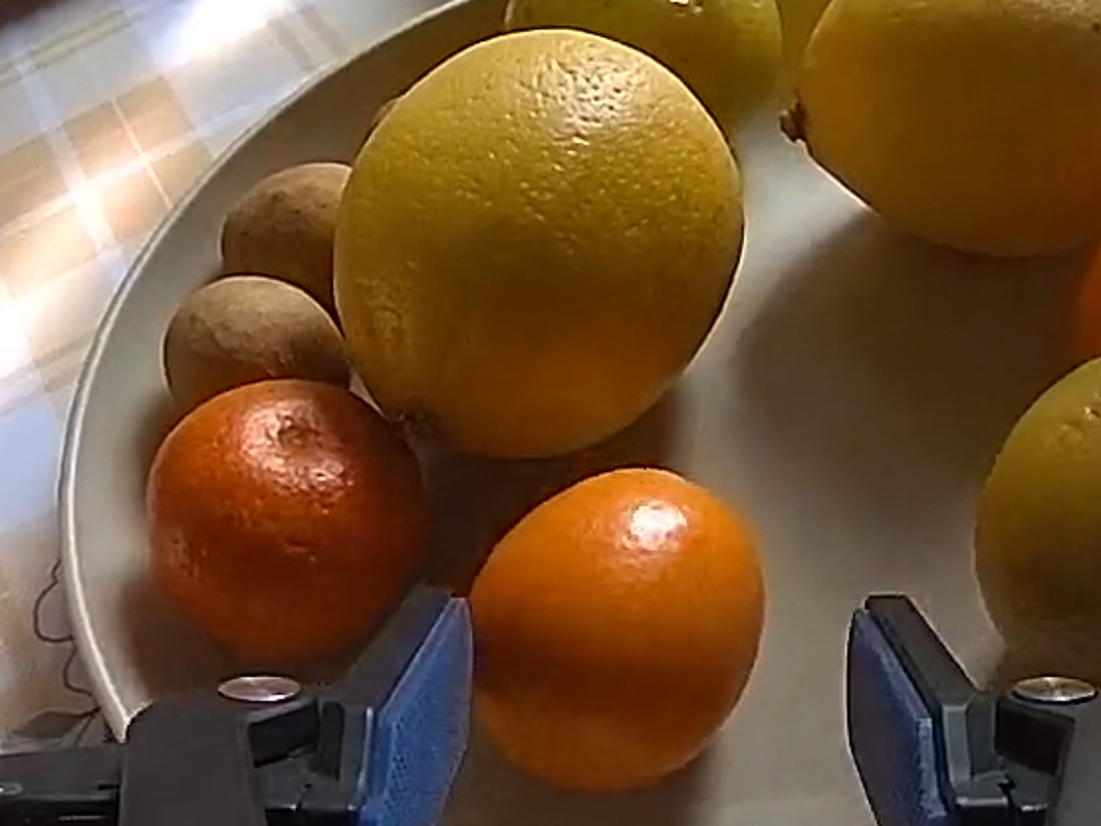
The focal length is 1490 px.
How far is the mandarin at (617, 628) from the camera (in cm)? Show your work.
True span ≈ 3.5 cm
Edge pixels: (617, 471), (617, 793)
Span in the image = 793 − 471 = 322 px
Depth = focal length × true span / span in the image = 1490 × 3.5 / 322 = 16.2 cm
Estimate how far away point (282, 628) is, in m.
0.186
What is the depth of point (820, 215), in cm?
25.1
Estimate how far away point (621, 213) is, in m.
0.193
